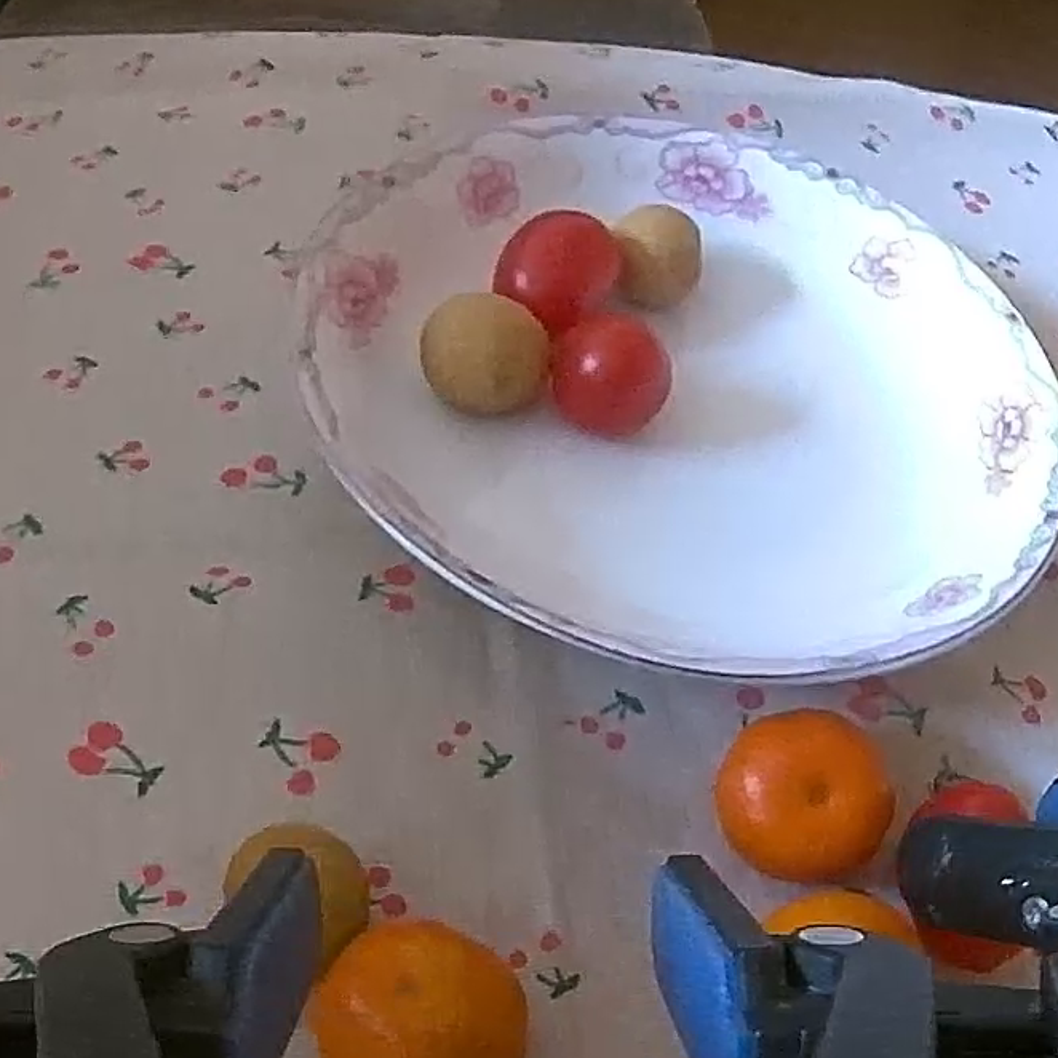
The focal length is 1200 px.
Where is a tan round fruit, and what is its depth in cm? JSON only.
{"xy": [660, 243], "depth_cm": 29.3}
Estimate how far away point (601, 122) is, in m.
0.316
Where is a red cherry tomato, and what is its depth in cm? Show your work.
Pixel: (608, 365)
Endpoints: (610, 312), (610, 437)
Apparent size = 437 - 312 = 125 px
Actual size ≈ 2.9 cm
Distance = focal length × actual size / apparent size = 1200 × 2.9 / 125 = 27.8 cm
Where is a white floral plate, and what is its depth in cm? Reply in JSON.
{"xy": [847, 488], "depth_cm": 28.1}
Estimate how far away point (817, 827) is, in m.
0.212
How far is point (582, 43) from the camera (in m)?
0.410
